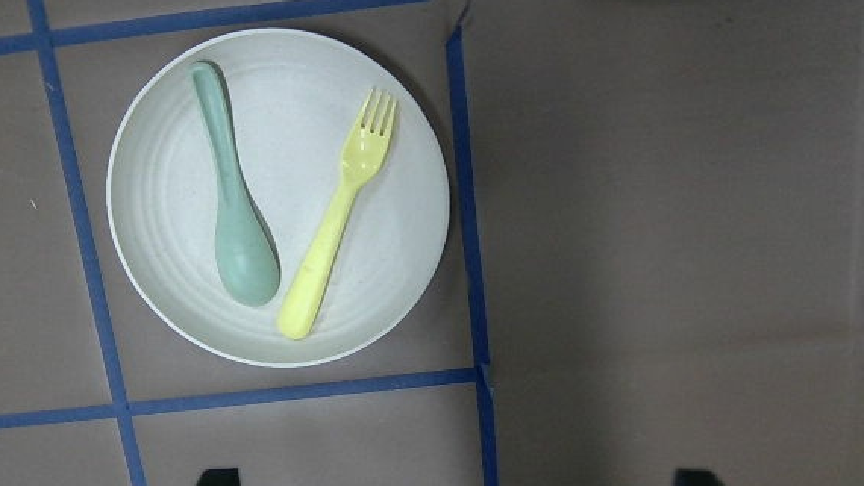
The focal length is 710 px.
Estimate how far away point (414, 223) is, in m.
0.446
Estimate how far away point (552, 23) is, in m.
0.416
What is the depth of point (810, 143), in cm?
43.1
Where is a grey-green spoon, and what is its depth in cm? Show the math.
Pixel: (249, 267)
Edges: (192, 66), (259, 305)
Span in pixels = √((259 - 192)² + (305 - 66)²) = 248 px
Real span ≈ 15.0 cm
Depth = focal length · real span / span in pixels = 710 · 15.0 / 248 = 42.9 cm
